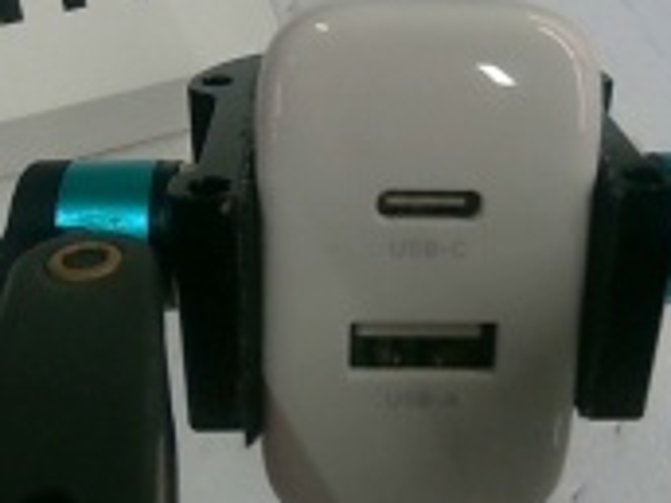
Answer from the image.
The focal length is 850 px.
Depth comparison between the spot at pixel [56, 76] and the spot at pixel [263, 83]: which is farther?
the spot at pixel [56, 76]
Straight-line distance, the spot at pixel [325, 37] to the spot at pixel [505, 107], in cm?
~1.9 cm
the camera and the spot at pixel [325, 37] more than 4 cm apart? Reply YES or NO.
YES
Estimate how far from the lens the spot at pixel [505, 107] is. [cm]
~8.4 cm
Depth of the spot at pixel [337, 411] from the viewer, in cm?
~9.4 cm
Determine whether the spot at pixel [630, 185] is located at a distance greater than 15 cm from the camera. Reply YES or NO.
NO
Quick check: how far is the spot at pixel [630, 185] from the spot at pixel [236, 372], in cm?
~4.5 cm
